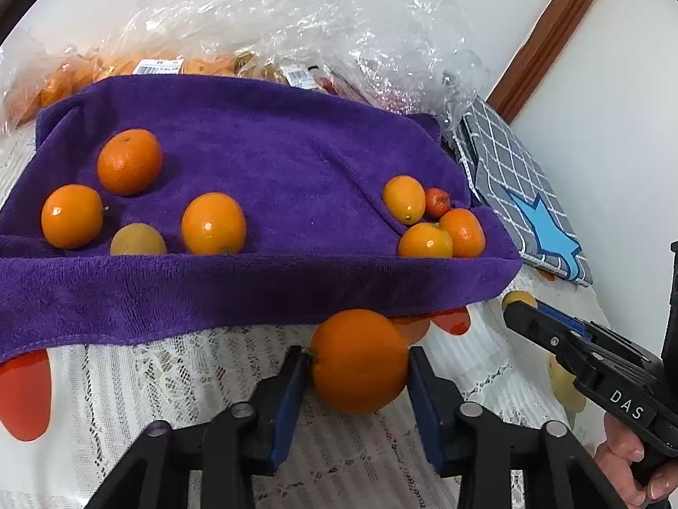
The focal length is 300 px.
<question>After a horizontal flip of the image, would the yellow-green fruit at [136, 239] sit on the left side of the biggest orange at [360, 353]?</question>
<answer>No.</answer>
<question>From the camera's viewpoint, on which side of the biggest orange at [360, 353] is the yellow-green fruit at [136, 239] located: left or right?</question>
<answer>Left.</answer>
